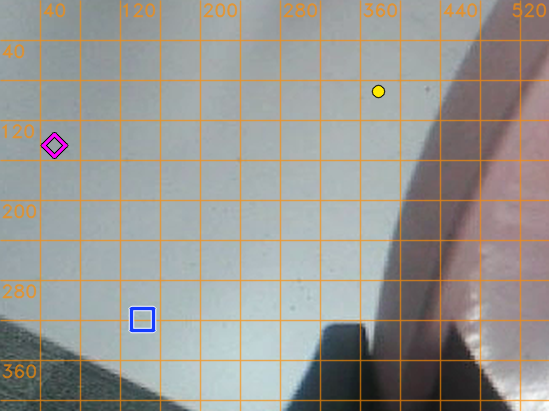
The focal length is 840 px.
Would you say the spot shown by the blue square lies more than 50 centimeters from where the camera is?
No.
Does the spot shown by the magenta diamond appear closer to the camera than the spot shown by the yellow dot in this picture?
Yes.
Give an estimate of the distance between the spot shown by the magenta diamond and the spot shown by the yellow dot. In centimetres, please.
Around 8.6 centimeters.
